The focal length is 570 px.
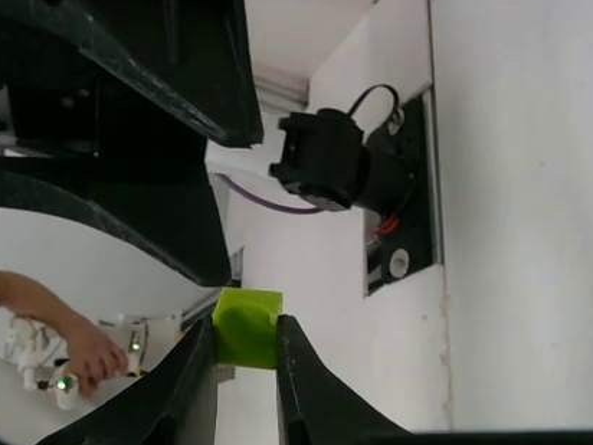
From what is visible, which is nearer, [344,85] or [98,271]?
[344,85]

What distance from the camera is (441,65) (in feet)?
2.013

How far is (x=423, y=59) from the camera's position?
0.640m

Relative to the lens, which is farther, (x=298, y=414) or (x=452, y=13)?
(x=452, y=13)

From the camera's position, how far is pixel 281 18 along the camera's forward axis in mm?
803

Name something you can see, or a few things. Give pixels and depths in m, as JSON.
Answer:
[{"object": "tiny yellow-green lego", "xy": [248, 327], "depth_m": 0.141}]

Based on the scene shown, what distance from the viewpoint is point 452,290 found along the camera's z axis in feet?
1.691

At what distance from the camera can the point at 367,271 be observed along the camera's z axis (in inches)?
25.35

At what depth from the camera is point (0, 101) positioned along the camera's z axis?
230 millimetres

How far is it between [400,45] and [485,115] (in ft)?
0.655

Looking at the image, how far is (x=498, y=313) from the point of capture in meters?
0.460

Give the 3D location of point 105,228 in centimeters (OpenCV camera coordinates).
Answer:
(-7.8, 0.2, 23.0)

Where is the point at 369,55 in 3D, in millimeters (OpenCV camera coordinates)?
(94, -217, 760)

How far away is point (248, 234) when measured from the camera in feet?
3.390

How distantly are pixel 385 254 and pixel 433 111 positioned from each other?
0.157m

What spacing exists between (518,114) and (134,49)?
1.299 feet

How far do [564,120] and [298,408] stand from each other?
0.429 m

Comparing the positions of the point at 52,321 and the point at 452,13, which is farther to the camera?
the point at 52,321
